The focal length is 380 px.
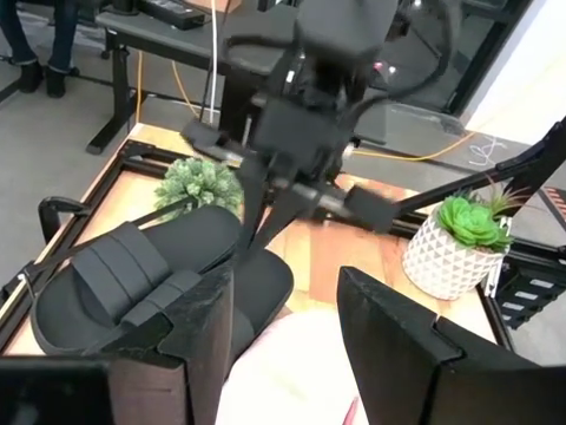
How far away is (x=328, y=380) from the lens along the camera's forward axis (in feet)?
1.00

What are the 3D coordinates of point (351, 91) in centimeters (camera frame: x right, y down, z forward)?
(5.0, -9.0, 28.9)

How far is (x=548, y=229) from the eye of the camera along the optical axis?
2.47m

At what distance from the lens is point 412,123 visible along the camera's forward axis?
3.49m

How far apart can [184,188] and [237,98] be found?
483 mm

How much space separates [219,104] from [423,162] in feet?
7.66

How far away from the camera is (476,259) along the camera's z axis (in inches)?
24.89

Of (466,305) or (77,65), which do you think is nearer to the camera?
(466,305)

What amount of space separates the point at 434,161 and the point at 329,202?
2.97m

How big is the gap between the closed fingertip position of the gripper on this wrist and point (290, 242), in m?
0.61

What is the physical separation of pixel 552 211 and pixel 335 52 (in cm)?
295.6

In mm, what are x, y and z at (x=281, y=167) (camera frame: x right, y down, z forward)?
(-2, -33, 278)

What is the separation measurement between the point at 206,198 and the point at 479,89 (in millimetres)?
3649

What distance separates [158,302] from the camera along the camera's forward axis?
0.30 metres

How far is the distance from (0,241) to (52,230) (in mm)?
1270

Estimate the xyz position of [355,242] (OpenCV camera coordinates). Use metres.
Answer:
(0.141, 0.059, 0.765)

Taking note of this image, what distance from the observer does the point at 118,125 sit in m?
2.33

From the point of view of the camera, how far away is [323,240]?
0.75 metres

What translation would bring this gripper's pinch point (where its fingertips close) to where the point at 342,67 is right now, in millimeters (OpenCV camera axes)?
(38, -116, 148)

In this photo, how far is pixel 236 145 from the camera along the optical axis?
0.33 metres

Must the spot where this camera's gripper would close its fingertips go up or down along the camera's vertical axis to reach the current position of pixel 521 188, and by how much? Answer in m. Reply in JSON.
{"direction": "up", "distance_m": 0.062}

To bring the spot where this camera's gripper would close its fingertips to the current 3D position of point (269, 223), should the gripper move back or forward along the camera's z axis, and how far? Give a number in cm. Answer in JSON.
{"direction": "forward", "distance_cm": 21.2}

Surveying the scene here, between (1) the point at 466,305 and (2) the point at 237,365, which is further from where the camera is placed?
(1) the point at 466,305

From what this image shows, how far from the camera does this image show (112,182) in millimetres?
701

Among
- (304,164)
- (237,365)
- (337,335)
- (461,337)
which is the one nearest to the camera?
(461,337)

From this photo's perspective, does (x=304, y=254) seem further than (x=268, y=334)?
Yes

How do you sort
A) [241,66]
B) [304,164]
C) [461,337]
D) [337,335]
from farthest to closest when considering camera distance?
1. [241,66]
2. [337,335]
3. [304,164]
4. [461,337]
